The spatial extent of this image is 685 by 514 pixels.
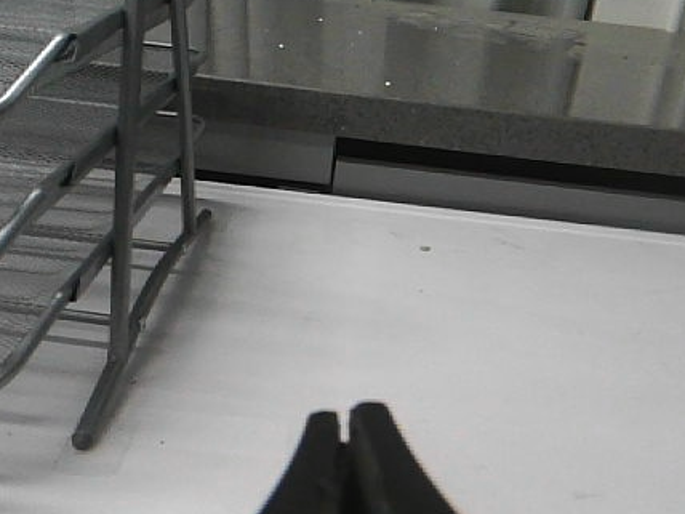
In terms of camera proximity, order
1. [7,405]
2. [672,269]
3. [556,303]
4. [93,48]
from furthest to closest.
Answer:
[672,269] → [556,303] → [7,405] → [93,48]

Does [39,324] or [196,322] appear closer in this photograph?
[39,324]

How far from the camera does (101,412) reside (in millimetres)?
393

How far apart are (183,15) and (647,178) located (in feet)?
1.386

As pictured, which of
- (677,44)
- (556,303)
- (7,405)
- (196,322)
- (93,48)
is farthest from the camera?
(677,44)

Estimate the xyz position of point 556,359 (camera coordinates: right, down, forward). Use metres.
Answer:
(0.134, 0.064, 0.495)

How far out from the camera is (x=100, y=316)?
460 mm

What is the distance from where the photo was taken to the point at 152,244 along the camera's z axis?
0.537 meters

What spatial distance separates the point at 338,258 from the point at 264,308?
0.309 feet

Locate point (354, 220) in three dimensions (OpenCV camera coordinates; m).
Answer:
(0.010, -0.031, 0.657)

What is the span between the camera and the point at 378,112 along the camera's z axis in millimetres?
657

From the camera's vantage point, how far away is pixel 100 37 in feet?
1.152

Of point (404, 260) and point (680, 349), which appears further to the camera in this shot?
point (404, 260)

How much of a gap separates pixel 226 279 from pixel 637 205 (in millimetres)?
366

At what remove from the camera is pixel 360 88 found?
67.1 cm

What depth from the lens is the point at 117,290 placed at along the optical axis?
40.9 cm

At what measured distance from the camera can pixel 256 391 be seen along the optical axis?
1.427 feet

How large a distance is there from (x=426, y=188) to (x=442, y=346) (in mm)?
228

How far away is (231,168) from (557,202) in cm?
28.8

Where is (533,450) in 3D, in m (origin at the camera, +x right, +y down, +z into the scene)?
(0.100, 0.101, 0.412)

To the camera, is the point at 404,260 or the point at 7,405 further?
the point at 404,260

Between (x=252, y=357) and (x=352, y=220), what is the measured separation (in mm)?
221

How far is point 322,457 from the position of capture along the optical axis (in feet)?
0.314
